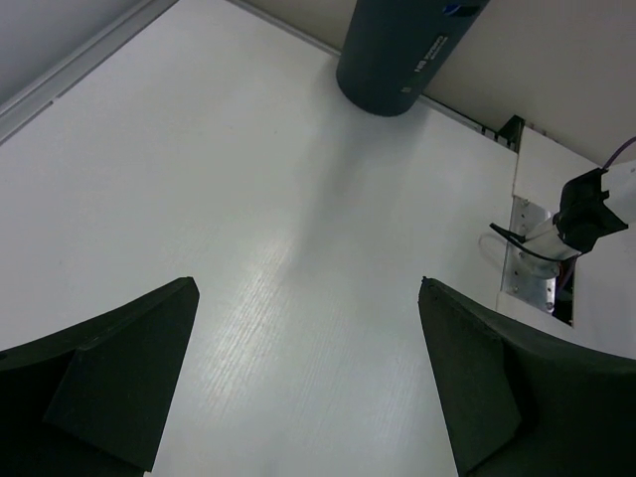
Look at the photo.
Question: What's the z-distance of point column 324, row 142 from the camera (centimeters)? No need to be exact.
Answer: 63 cm.

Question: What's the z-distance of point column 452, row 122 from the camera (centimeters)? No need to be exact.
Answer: 75 cm.

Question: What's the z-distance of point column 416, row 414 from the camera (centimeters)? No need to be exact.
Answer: 47 cm.

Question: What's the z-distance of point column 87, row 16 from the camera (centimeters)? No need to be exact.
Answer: 60 cm.

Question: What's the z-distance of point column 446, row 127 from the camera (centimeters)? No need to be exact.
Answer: 74 cm.

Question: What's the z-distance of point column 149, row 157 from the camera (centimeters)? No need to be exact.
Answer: 53 cm.

